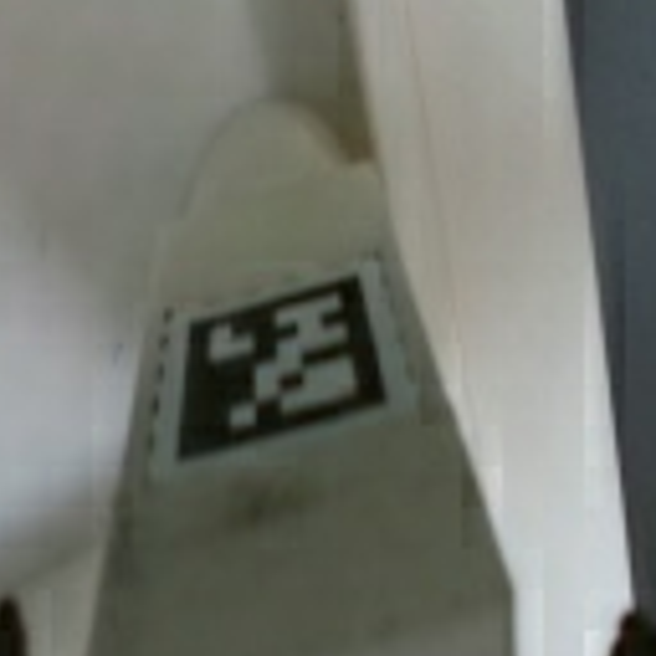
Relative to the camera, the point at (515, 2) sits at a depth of 112 mm.
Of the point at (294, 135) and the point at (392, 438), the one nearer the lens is the point at (392, 438).
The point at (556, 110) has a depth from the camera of 116 mm.
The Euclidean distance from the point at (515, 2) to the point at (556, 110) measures 11 mm.
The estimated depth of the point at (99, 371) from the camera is 146 mm.
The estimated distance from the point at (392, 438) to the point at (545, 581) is 67 mm.
